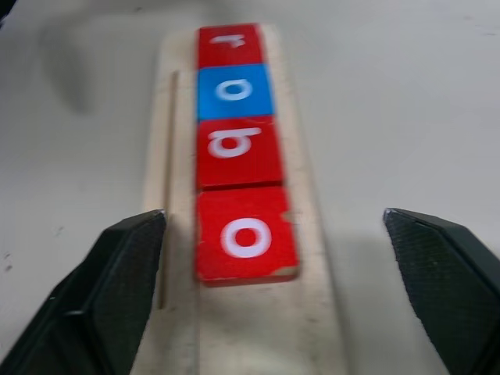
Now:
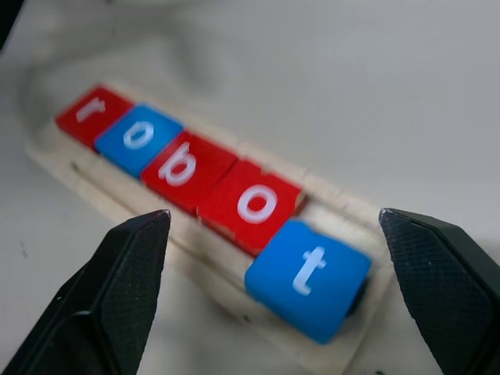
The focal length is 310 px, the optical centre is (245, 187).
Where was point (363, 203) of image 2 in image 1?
hidden
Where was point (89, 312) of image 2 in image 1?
on the gripper
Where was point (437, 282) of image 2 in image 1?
on the gripper
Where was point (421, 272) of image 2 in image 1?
on the gripper
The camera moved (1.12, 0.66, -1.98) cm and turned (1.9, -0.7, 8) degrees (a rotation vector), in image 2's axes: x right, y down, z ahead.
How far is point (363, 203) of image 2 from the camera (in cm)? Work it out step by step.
Match in image 1: hidden, so can't triangulate
Depth by eye: about 12.0 cm
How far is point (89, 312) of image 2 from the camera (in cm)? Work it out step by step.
Match in image 1: it moves with the camera, so can't triangulate
Depth by eye: about 5.5 cm
